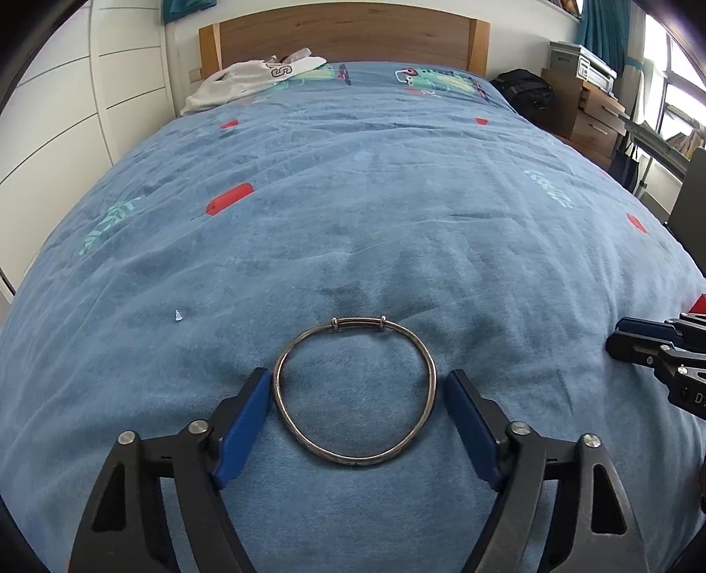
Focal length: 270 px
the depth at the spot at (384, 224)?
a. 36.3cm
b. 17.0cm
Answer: b.
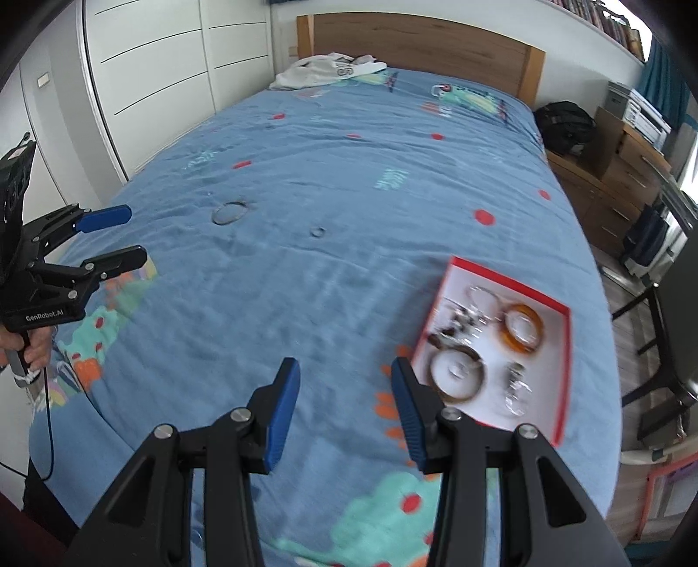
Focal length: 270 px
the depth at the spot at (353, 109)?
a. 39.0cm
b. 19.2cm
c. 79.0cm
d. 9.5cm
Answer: c.
